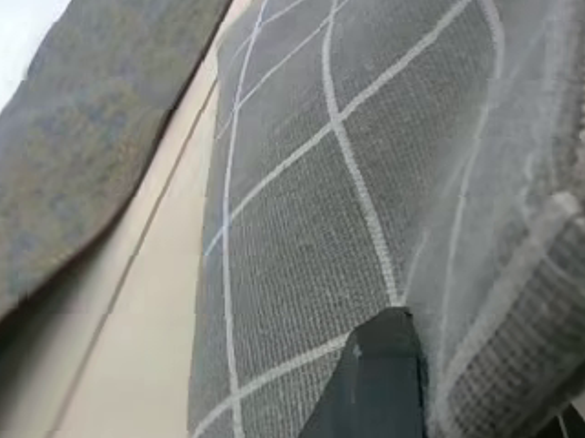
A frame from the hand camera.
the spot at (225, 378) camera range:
129 mm
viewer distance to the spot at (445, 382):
64 mm
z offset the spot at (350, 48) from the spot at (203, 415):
21 mm
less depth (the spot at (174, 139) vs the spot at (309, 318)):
the spot at (309, 318)
